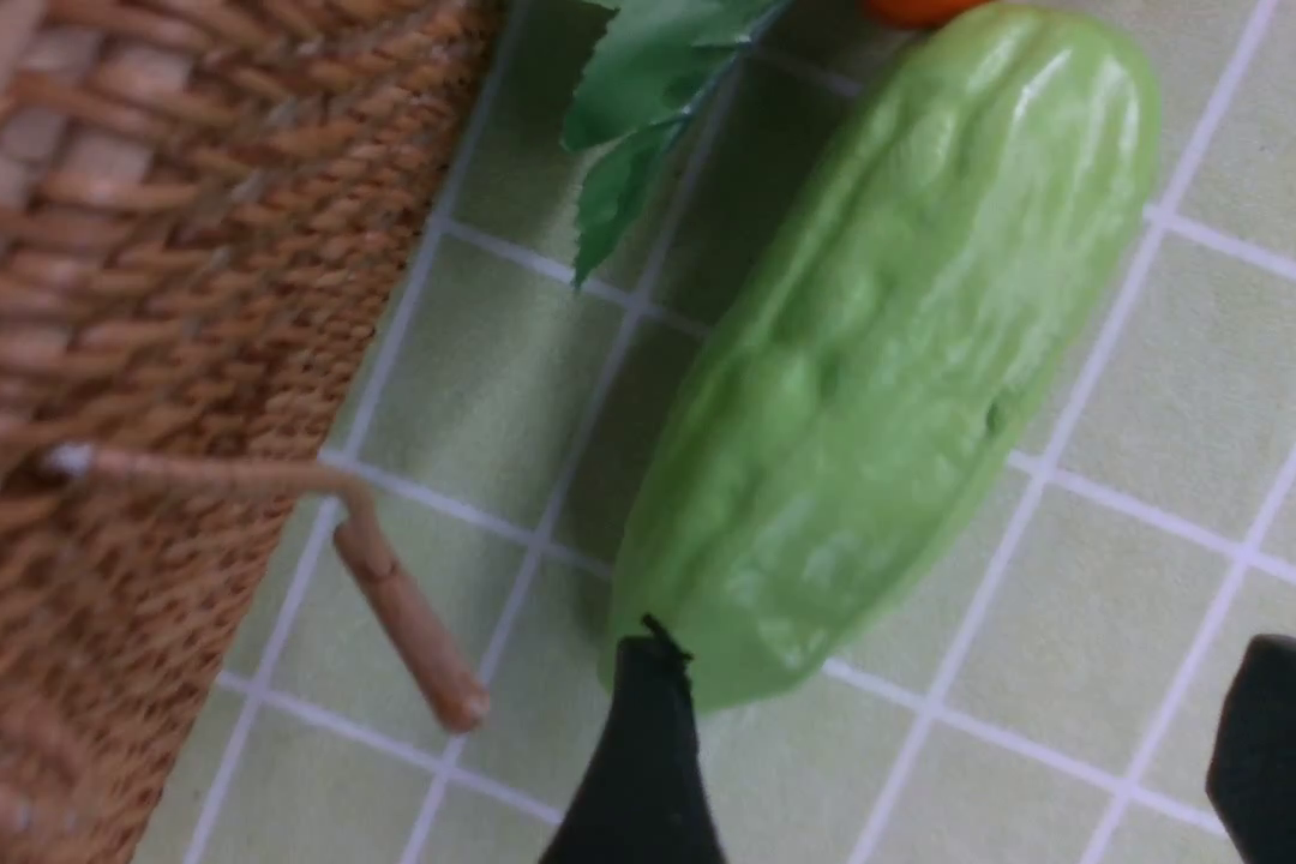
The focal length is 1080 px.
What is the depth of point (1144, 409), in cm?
19.2
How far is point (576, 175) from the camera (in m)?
0.191
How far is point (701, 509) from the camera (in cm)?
15.6
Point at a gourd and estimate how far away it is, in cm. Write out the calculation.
Location: (888, 361)
Edge pixels: (755, 272), (1017, 439)
Span in pixels = sqrt((1017 - 755)^2 + (439 - 272)^2) = 311 px
Physical span: about 4.5 cm
Depth = focal length * physical span / span in pixels = 1080 * 4.5 / 311 = 15.6 cm
